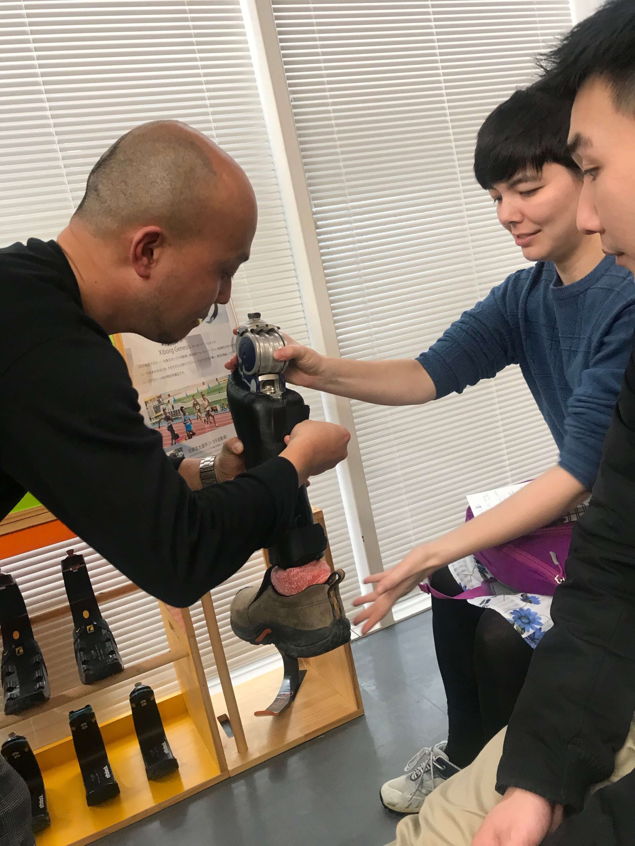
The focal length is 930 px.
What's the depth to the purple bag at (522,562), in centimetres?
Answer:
From where the picture was taken, the purple bag at (522,562) is about 167.8 centimetres away.
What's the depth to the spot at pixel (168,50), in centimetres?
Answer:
From where the picture was taken, the spot at pixel (168,50) is about 248.2 centimetres away.
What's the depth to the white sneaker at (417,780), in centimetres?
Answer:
From where the picture was taken, the white sneaker at (417,780) is about 195.7 centimetres away.
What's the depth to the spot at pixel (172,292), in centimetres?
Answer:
From where the picture was taken, the spot at pixel (172,292) is about 141.9 centimetres away.
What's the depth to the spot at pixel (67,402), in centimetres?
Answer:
From where the picture was taken, the spot at pixel (67,402) is about 123.9 centimetres away.
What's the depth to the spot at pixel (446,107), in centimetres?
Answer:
From where the picture was taken, the spot at pixel (446,107) is about 287.4 centimetres away.
